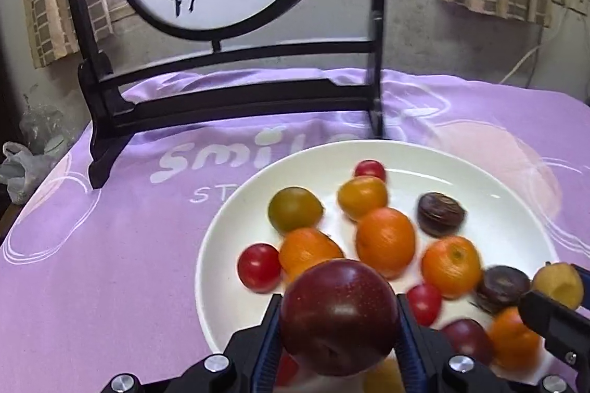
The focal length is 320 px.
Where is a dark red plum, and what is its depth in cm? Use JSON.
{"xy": [340, 317], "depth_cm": 9.2}
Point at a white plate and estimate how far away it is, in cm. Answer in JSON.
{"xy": [481, 193], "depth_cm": 26.2}
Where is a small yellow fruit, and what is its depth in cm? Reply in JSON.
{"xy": [559, 283], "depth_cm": 11.0}
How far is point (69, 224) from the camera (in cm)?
25.8
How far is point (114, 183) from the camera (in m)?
0.31
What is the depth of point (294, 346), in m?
0.10
